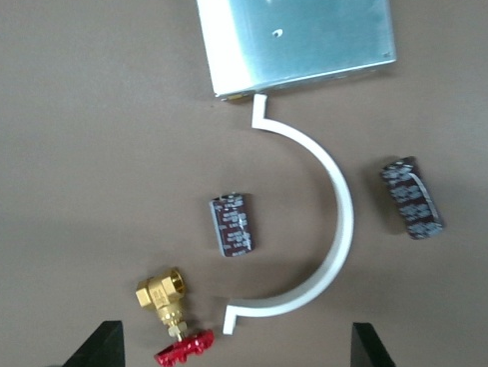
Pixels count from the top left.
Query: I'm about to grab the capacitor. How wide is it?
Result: 0.028 metres, roughly.
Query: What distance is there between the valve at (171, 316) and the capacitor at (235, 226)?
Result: Around 0.095 metres, point to point.
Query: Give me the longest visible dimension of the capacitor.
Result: Probably 0.049 metres.
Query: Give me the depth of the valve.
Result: Depth: 0.322 metres.
